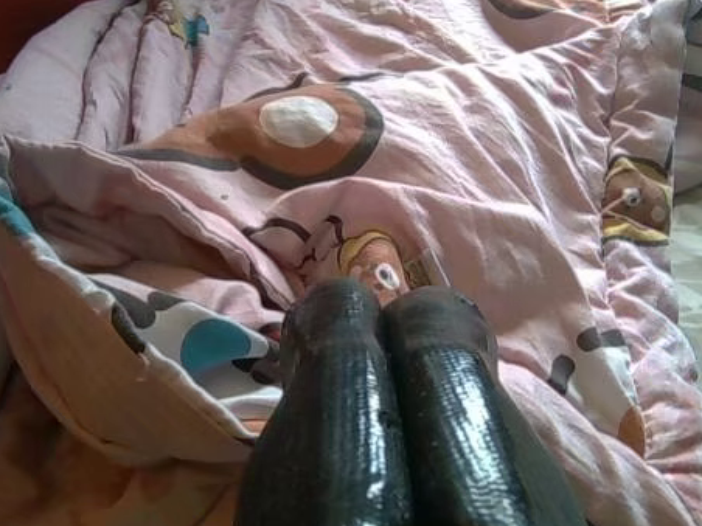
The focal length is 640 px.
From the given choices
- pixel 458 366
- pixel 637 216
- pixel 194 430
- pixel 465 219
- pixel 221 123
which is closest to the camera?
pixel 458 366

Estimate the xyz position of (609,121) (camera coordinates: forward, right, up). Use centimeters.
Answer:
(45.1, 18.3, 10.0)

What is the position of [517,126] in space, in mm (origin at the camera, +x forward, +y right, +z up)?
(417, 109, 89)

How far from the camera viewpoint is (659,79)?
0.446m

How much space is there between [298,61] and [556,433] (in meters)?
0.411

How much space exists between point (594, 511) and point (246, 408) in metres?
0.157

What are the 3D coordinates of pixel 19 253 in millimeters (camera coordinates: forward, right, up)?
(223, -120, 3)

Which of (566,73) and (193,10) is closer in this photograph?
(566,73)

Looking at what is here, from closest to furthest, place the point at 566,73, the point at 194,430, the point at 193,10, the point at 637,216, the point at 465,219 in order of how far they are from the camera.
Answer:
the point at 194,430 → the point at 465,219 → the point at 637,216 → the point at 566,73 → the point at 193,10

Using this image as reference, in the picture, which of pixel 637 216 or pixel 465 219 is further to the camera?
pixel 637 216

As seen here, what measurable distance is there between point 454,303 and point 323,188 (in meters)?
0.242

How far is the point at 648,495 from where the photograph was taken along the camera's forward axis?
0.903ft

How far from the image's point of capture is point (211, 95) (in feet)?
1.644

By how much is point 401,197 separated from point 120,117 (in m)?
0.239

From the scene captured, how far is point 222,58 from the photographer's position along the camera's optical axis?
559 mm

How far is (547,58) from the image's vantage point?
47.8 centimetres

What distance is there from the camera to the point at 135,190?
27.7 cm

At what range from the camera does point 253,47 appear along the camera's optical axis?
56.6cm

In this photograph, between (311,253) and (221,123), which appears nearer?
(311,253)

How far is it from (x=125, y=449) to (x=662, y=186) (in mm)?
369

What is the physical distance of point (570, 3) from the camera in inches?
27.20

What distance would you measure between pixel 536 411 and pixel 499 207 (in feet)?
0.350

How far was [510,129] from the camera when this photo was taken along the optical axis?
0.408 m
